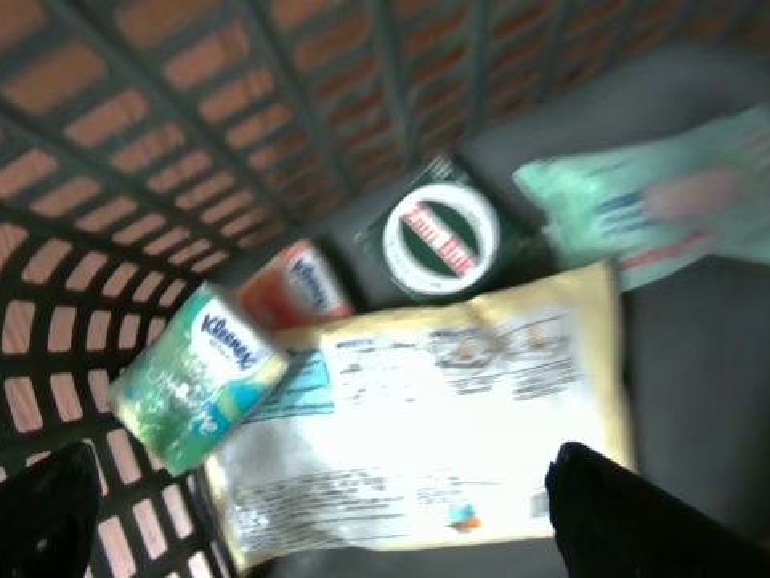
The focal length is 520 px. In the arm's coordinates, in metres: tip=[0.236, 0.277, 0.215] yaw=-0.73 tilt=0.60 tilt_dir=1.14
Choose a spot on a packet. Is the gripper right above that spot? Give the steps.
Packet: pixel (390, 455)
Going straight down, the gripper lands at: (381, 400)
Offset right in the image ≈ 0.003 m
Offset up in the image ≈ -0.026 m
Image right, in the arm's axes = (cos(yaw), sin(yaw)) = (cos(-0.73), sin(-0.73)) = (0.745, -0.667)
Image up, in the arm's axes = (-sin(yaw), cos(yaw)) = (0.667, 0.745)
Move = offset right · image right + offset up · image up = 0.003 · (0.745, -0.667) + (-0.026) · (0.667, 0.745) = (-0.015, -0.021) m
Target = tip + move = (0.236, 0.277) + (-0.015, -0.021) = (0.221, 0.256) m
Length of the move = √((-0.015)² + (-0.021)²) = 0.026 m
Lined up (within 0.02 m)? 0.026 ≥ 0.02, so no
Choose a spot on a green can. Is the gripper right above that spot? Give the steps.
Green can: pixel (445, 240)
Going straight down, the gripper lands at: (381, 400)
Offset right in the image ≈ 0.031 m
Offset up in the image ≈ 0.078 m
Image right, in the arm's axes = (cos(yaw), sin(yaw)) = (cos(-0.73), sin(-0.73)) = (0.745, -0.667)
Image up, in the arm's axes = (-sin(yaw), cos(yaw)) = (0.667, 0.745)
Move = offset right · image right + offset up · image up = 0.031 · (0.745, -0.667) + 0.078 · (0.667, 0.745) = (0.075, 0.037) m
Target = tip + move = (0.236, 0.277) + (0.075, 0.037) = (0.311, 0.314) m
Length of the move = √(0.075² + 0.037²) = 0.084 m
Lined up (within 0.02 m)? 0.084 ≥ 0.02, so no
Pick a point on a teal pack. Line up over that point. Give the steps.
Teal pack: pixel (202, 376)
Going straight down, the gripper lands at: (381, 400)
Offset right in the image ≈ -0.075 m
Offset up in the image ≈ 0.011 m
Image right, in the arm's axes = (cos(yaw), sin(yaw)) = (cos(-0.73), sin(-0.73)) = (0.745, -0.667)
Image up, in the arm's axes = (-sin(yaw), cos(yaw)) = (0.667, 0.745)
Move = offset right · image right + offset up · image up = -0.075 · (0.745, -0.667) + 0.011 · (0.667, 0.745) = (-0.049, 0.058) m
Target = tip + move = (0.236, 0.277) + (-0.049, 0.058) = (0.187, 0.335) m
Length of the move = √((-0.049)² + 0.058²) = 0.076 m
Lined up before moving (within 0.02 m)? 0.076 ≥ 0.02, so no
